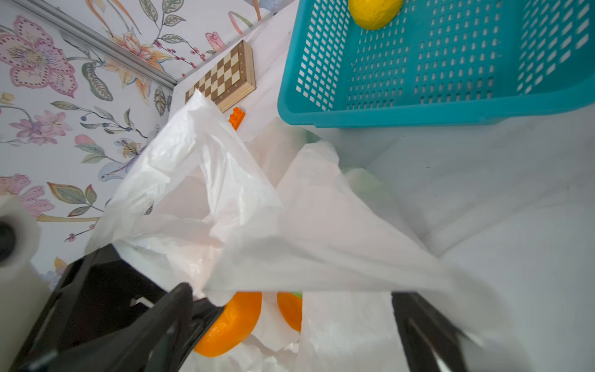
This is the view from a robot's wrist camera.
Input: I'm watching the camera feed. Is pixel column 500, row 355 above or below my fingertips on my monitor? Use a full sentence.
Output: Pixel column 500, row 355 appears below the fingertips in the shot.
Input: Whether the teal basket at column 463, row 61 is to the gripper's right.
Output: yes
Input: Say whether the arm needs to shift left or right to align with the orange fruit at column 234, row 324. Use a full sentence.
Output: Horizontally, the orange fruit at column 234, row 324 is offset from the gripper to the left.
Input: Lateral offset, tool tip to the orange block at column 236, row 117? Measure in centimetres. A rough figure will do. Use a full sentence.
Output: I need to move sideways to line up with the orange block at column 236, row 117, and the move is 12 cm to the left.
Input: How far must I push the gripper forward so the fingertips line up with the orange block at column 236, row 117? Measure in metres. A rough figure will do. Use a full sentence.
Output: Depth-wise, along the approach, the orange block at column 236, row 117 lies in front of the fingers by 0.42 m.
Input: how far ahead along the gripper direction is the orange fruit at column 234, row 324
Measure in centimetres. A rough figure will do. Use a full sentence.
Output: The approach depth from the fingertips to the orange fruit at column 234, row 324 is about 2 cm.
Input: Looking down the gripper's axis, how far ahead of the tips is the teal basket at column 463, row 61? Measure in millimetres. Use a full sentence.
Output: Along the tool axis, the teal basket at column 463, row 61 sits beyond the tool tip by 218 mm.
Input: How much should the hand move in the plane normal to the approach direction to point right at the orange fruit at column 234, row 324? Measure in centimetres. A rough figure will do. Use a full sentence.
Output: Move the gripper 4 cm to the left and 6 cm down.
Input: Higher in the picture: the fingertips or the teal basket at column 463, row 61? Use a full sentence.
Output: In the picture, the teal basket at column 463, row 61 appears higher than the fingertips.
